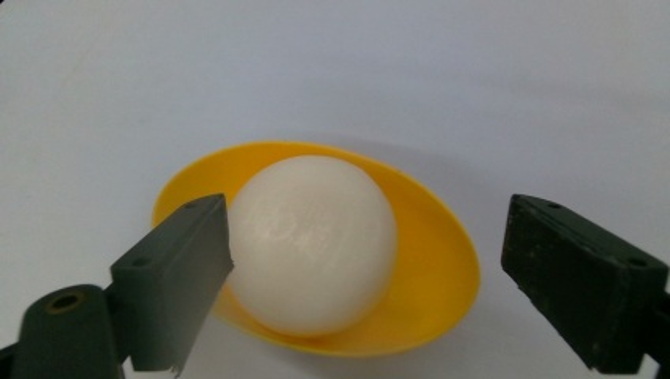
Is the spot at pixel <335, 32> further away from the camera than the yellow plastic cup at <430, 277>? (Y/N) Y.
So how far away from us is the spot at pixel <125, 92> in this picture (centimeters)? 25.2 cm.
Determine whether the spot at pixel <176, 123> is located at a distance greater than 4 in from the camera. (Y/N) Y.
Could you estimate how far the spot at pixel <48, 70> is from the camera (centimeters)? 27.6 cm.
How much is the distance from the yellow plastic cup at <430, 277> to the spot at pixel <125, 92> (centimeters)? 24.9 cm.
